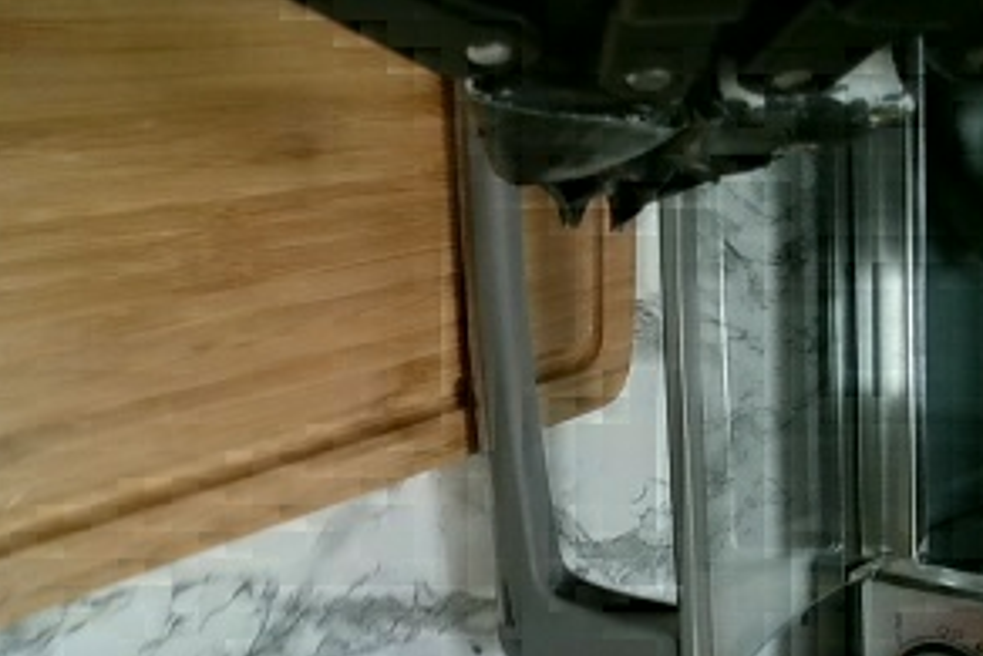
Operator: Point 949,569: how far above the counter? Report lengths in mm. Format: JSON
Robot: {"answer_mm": 65}
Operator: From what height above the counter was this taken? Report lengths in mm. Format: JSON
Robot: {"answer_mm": 256}
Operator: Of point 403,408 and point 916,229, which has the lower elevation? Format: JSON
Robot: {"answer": "point 403,408"}
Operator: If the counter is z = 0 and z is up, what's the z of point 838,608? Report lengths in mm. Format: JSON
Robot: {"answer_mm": 21}
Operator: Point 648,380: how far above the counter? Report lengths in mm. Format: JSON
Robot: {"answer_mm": 0}
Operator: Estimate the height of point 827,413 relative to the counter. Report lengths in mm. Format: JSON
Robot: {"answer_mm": 17}
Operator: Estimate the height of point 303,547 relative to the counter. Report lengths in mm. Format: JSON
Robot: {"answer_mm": 0}
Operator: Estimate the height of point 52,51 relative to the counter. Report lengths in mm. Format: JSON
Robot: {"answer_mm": 18}
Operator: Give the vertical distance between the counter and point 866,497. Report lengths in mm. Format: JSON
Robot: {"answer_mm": 33}
